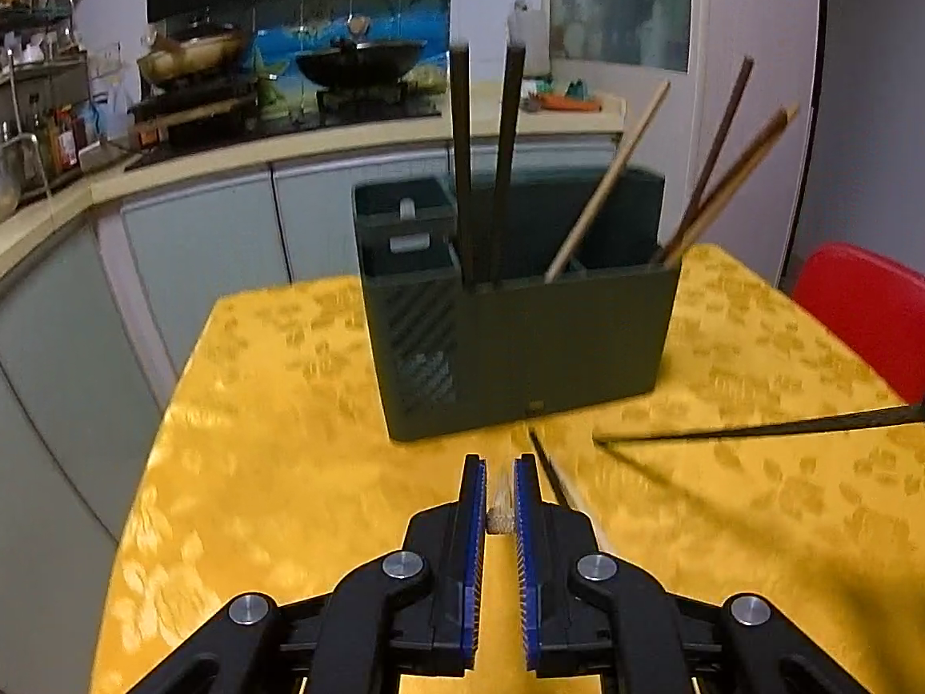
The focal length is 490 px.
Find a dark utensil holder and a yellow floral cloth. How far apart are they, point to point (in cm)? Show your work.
Dark utensil holder: at (519, 348), depth ≈ 31.5 cm
Yellow floral cloth: at (274, 485), depth ≈ 29.9 cm
Difference across the image ≈ 18.9 cm
Depth difference = 31.5 − 29.9 = 1.6 cm
Distance = √(difference across the image² + depth difference²) = √(18.9² + 1.6²) = 19.0 cm
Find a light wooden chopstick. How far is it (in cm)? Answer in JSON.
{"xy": [777, 124], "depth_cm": 26.7}
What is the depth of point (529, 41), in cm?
123.3
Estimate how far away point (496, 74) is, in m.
1.372
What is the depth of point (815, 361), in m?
0.415
